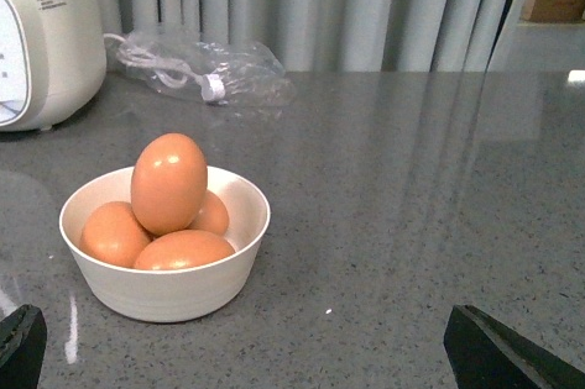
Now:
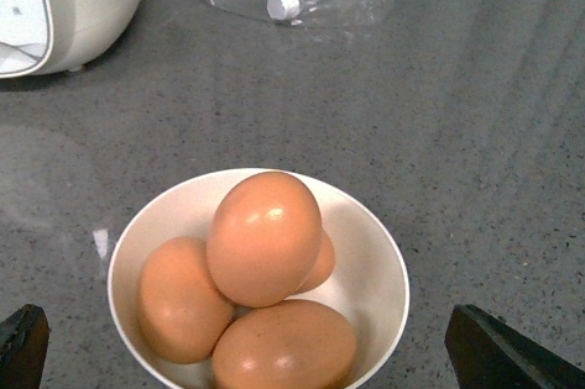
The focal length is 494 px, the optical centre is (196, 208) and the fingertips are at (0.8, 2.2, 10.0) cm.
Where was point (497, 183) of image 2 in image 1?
[361, 193]
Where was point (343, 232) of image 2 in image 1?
[234, 202]
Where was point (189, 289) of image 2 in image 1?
[118, 223]
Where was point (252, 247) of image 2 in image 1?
[157, 179]
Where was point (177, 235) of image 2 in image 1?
[112, 200]
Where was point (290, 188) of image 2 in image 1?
[182, 144]
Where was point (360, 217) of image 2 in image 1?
[245, 188]
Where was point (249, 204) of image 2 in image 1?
[155, 154]
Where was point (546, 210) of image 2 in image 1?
[394, 207]
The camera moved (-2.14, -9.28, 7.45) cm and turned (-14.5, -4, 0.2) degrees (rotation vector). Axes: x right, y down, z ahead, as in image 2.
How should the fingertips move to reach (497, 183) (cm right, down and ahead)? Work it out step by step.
In image 1: (361, 193)
Lens distortion: small
Without the rotation = (361, 193) rotated by (14.5, 4, -0.2) degrees = (408, 61)
Parallax in y = 61 - 183 = -122 px
Pixels from centre = 61 - 208 = -147 px
Depth = (focal length * move down - pixels from centre * move ahead) / parallax = (494 * (-9.28) - (-147) * 7.45) / (-122) = (-4584.32 - (-1095.15)) / (-122) = -3489.17 / (-122) = 28.6 cm
Right of the camera ≈ 17.7 cm
Down from the camera ≈ -1.5 cm
From the fingertips = (right, down, depth) - fingertips = (17.7, -1.5, 28.6) - (0.8, 2.2, 10.0) = (16.9, -3.7, 18.6) cm
Between the fingers? no
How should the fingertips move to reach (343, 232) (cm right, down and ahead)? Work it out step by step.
In image 1: (234, 202)
Lens distortion: small
Without the rotation = (234, 202) rotated by (14.5, 4, -0.2) degrees = (271, 73)
Parallax in y = 73 - 232 = -159 px
Pixels from centre = 73 - 208 = -135 px
Depth = (focal length * move down - pixels from centre * move ahead) / parallax = (494 * (-9.28) - (-135) * 7.45) / (-159) = (-4584.32 - (-1005.75)) / (-159) = -3578.57 / (-159) = 22.5 cm
Right of the camera = (x - centre x) * depth / focal length = (343 - 196) * 22.5 / 494 = 6.7 cm
Down from the camera = (y - centre y) * depth / focal length = (232 - 208) * 22.5 / 494 = 1.1 cm
From the fingertips = (right, down, depth) - fingertips = (6.7, 1.1, 22.5) - (0.8, 2.2, 10.0) = (5.9, -1.1, 12.5) cm
Between the fingers? no
